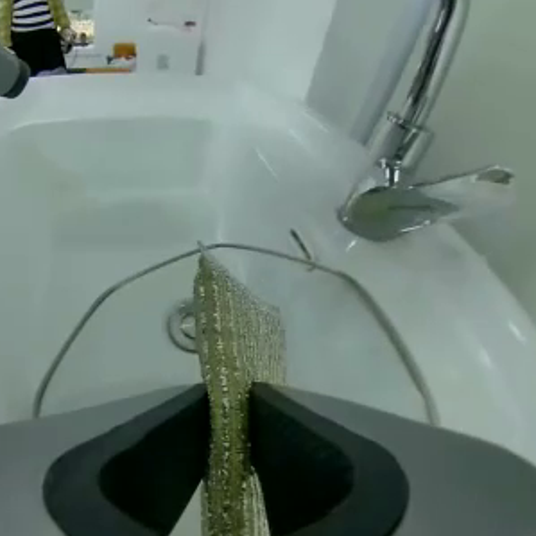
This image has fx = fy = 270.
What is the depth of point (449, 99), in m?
0.290
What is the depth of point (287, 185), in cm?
29.0
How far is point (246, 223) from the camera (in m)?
0.348
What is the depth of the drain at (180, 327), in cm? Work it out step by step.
Actual span ≈ 5.6 cm
Edges: (179, 302), (182, 348)
Span in the image = √((182 − 179)² + (348 − 302)²) = 46 px
Distance from the camera = focal length × actual span / span in the image = 270 × 5.6 / 46 = 32.9 cm
